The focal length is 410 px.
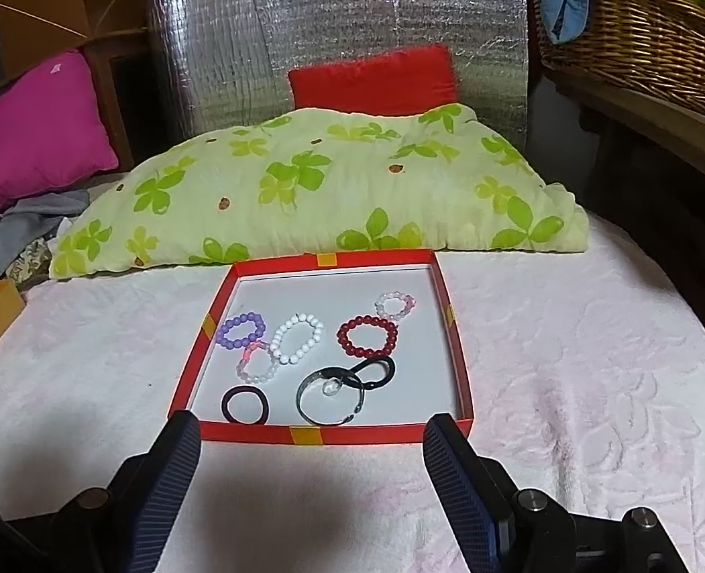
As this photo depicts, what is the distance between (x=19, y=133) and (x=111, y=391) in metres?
0.76

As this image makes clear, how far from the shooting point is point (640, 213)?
0.92 meters

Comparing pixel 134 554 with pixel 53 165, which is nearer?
pixel 134 554

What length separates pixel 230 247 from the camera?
57.5 centimetres

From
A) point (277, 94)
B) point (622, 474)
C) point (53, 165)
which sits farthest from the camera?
point (277, 94)

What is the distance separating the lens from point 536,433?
32.7cm

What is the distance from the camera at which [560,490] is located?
0.28 m

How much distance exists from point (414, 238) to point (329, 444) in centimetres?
32.3

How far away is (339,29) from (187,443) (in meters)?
1.07

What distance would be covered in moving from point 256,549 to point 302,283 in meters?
0.34

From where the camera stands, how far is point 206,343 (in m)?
0.43

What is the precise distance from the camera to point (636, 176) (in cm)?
92.3

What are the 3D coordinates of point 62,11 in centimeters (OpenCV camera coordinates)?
(-72.4, -74.2, 69.3)

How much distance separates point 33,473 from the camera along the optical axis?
11.63 inches

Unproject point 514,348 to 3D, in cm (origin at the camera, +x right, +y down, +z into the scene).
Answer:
(17.6, 6.4, 41.7)

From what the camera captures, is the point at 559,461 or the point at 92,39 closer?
the point at 559,461

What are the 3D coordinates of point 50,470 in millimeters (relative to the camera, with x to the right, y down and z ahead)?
(-300, 184, 302)

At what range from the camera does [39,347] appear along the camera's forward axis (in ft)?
1.51

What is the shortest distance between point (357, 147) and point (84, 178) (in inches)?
25.29

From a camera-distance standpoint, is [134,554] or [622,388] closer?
[134,554]

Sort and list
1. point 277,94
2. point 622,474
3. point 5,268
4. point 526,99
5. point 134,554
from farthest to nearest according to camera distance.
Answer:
point 277,94, point 526,99, point 5,268, point 622,474, point 134,554

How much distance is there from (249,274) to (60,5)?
3.142 ft

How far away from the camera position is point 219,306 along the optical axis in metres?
0.48
